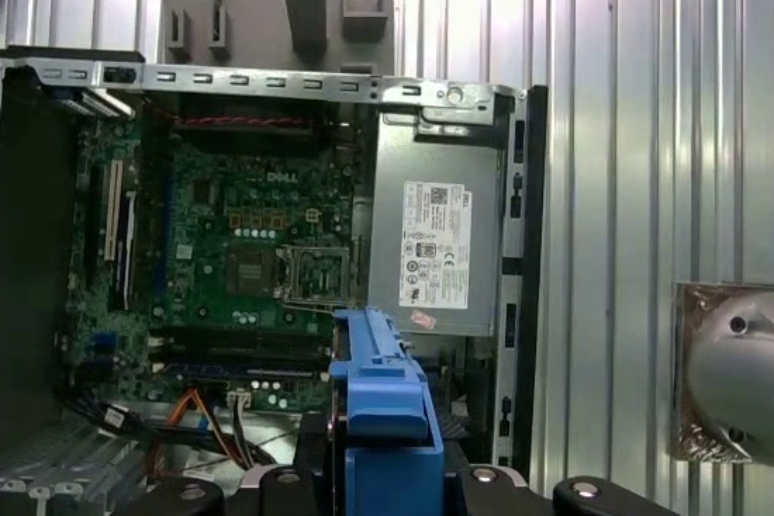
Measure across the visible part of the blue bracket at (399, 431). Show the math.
True size ≈ 2.1 cm
Edge pixels: (348, 436), (437, 429)
Apparent size = √((437 − 348)² + (436 − 429)²) = 89 px
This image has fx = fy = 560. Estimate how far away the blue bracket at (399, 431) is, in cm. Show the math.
Depth = focal length × true size / apparent size = 560 × 2.1 / 89 = 13.2 cm
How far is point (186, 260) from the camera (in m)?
0.484
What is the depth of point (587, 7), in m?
0.522
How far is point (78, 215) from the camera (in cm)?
48.4
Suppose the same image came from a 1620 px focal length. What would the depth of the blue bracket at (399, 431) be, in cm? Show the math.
Depth = focal length × true size / apparent size = 1620 × 2.1 / 89 = 38.2 cm
